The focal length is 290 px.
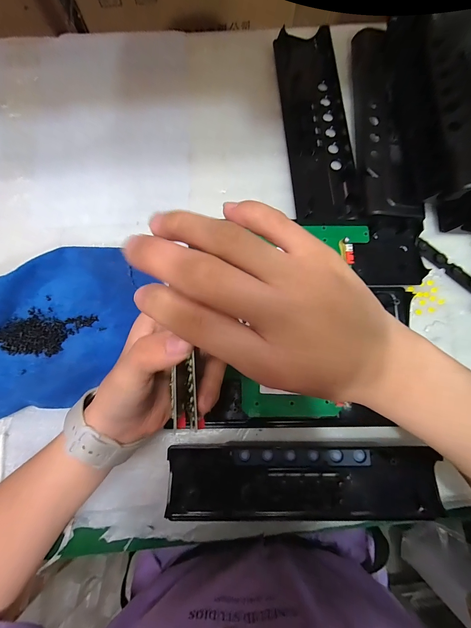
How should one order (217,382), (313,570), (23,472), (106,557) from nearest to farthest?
(217,382)
(23,472)
(313,570)
(106,557)

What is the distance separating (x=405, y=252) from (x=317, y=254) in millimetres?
232

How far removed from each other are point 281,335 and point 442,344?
266 millimetres

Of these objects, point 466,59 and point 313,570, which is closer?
point 313,570

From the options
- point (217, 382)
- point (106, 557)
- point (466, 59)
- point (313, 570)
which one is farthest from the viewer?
point (106, 557)

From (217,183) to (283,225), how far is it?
22.7 cm

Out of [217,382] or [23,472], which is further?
[23,472]

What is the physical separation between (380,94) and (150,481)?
1.587 feet

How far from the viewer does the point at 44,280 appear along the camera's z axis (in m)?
0.296

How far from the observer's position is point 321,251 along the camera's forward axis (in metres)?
0.135

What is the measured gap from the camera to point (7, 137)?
32.7 cm

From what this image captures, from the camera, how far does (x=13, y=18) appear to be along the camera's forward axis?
845 millimetres

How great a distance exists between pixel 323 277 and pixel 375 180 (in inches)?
9.64

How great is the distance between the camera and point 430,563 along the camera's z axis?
0.806 m

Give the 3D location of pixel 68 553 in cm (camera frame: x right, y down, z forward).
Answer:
(-15.2, 21.8, 26.1)

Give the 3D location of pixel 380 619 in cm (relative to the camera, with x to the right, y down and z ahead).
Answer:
(10.2, 21.4, 20.1)

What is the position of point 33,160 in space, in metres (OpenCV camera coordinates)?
(-0.231, -0.175, 0.326)

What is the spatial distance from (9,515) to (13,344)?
153 mm

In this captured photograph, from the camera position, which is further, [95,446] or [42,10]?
[42,10]

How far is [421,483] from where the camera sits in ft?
0.876

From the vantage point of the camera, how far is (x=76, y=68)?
34.7 centimetres

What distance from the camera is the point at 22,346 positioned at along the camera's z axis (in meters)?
0.286

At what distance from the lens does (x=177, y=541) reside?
0.871 feet
